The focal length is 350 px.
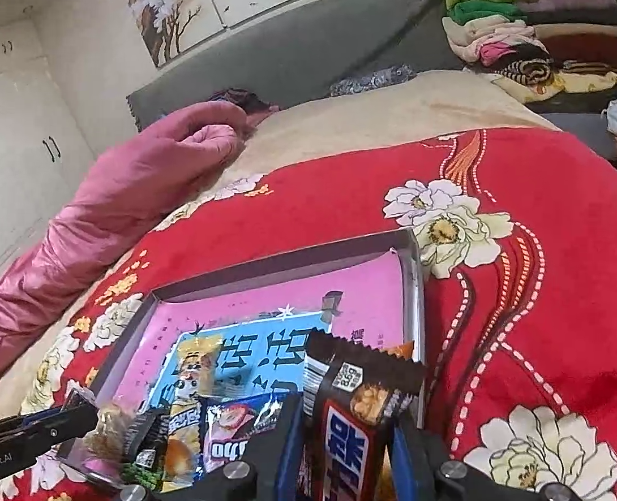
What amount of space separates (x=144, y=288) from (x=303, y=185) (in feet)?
0.947

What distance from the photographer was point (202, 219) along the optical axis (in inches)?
23.67

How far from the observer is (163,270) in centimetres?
49.1

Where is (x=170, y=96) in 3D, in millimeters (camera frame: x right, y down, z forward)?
(-954, -1091, 2101)

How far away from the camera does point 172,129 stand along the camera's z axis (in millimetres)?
1116

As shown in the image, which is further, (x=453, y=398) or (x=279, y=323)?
(x=279, y=323)

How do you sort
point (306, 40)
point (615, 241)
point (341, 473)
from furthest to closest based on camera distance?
point (306, 40)
point (615, 241)
point (341, 473)

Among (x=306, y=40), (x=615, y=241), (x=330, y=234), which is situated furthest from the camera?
(x=306, y=40)

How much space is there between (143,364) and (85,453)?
0.114 m

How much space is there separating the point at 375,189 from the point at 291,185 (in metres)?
0.177

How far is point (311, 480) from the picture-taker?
107 mm

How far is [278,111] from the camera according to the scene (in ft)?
6.447

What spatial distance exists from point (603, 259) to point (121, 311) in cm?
52.0

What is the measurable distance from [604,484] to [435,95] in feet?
3.443

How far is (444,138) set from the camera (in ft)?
1.765

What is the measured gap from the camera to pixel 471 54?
129.6 cm

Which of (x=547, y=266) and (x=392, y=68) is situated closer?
(x=547, y=266)

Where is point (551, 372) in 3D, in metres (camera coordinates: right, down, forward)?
(0.136, 0.063, 0.151)

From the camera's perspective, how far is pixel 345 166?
1.840 feet

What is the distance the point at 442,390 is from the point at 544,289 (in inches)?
3.99

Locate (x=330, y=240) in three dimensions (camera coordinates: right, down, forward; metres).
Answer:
(0.024, -0.011, 0.378)

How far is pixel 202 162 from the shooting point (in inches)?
37.79

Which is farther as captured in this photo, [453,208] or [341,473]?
[453,208]
